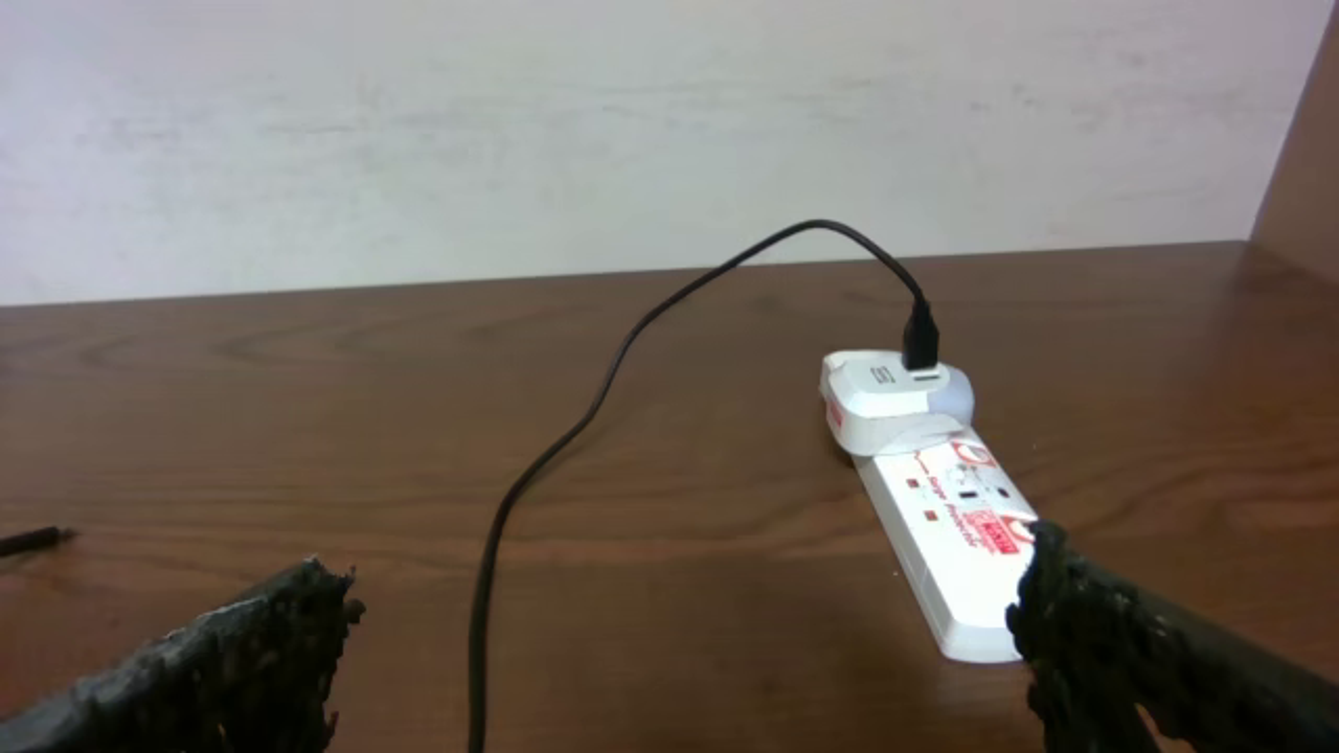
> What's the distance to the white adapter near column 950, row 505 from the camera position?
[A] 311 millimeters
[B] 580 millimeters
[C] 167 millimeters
A
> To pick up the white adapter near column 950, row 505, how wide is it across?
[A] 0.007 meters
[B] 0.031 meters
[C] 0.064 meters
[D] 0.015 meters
C
